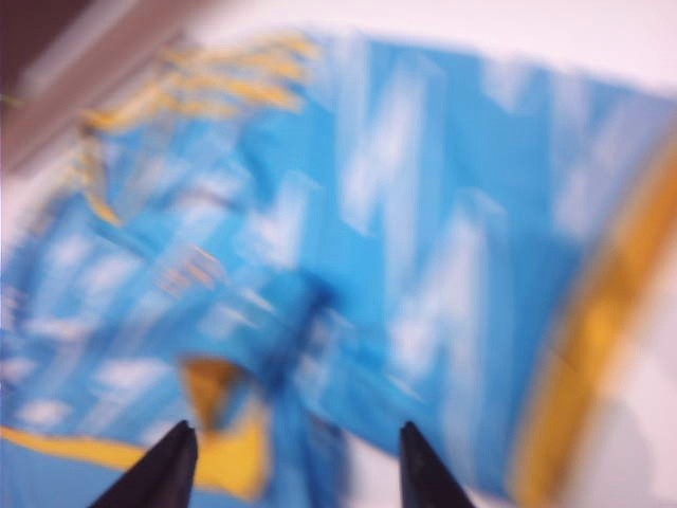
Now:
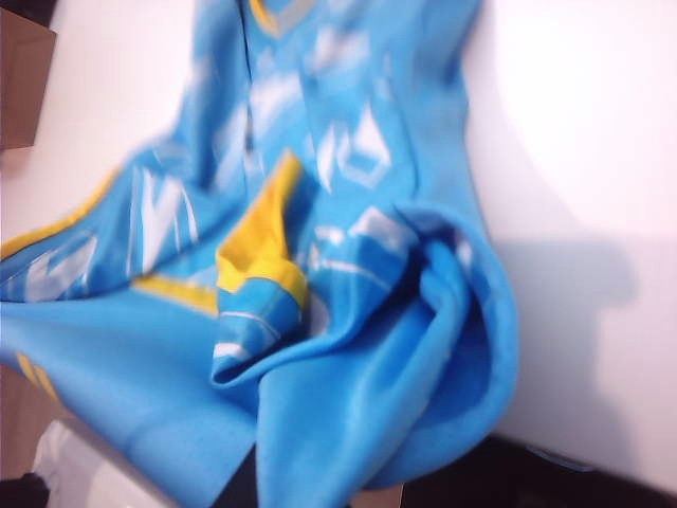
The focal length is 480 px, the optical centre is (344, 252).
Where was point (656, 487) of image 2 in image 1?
out of view
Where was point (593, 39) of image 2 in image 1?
out of view
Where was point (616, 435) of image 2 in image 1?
out of view
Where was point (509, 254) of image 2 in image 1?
out of view
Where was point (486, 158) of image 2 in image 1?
out of view
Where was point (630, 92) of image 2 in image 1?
out of view
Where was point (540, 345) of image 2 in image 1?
out of view
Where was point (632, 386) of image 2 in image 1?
out of view
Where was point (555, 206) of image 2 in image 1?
out of view
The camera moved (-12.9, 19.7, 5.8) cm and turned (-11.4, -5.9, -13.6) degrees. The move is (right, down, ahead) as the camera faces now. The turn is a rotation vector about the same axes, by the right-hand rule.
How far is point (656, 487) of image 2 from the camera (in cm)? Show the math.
Same point in image 1: out of view, so can't triangulate
Depth ~ 16.6 cm
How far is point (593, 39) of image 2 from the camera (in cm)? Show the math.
Same point in image 1: out of view, so can't triangulate
Depth ~ 20.5 cm
